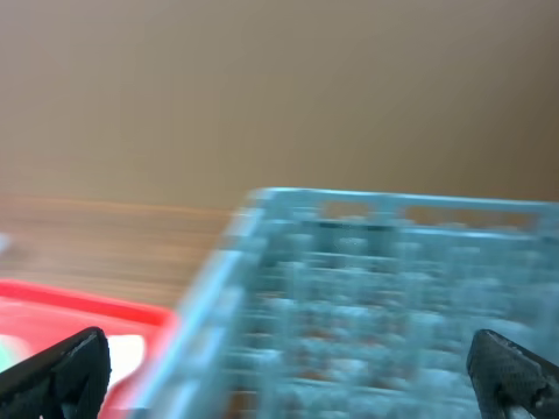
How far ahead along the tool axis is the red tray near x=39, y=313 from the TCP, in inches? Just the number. 9.6
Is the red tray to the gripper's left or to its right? left
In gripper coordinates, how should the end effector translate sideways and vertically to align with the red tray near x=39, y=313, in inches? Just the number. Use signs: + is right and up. [-10.6, -7.8]
